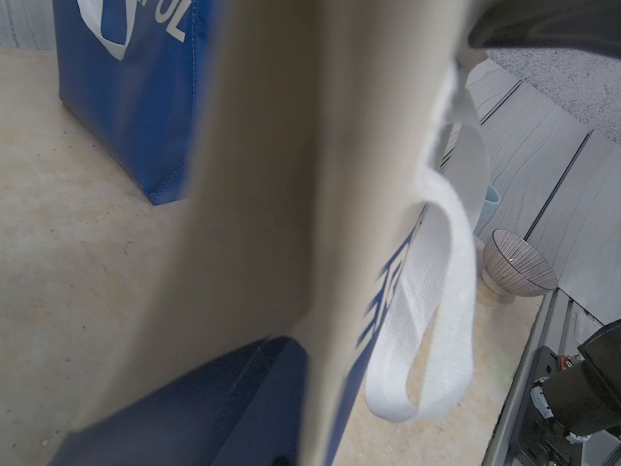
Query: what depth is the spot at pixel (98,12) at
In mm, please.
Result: Its depth is about 286mm.
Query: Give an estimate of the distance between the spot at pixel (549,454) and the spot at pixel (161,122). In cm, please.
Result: About 48.1cm, straight-line.
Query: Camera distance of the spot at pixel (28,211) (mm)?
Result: Roughly 269mm from the viewpoint.
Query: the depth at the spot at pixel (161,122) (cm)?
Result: Its depth is about 29.9cm.
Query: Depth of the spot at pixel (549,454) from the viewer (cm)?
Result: It's 34.1cm away.
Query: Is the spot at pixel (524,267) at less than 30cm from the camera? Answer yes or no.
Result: no
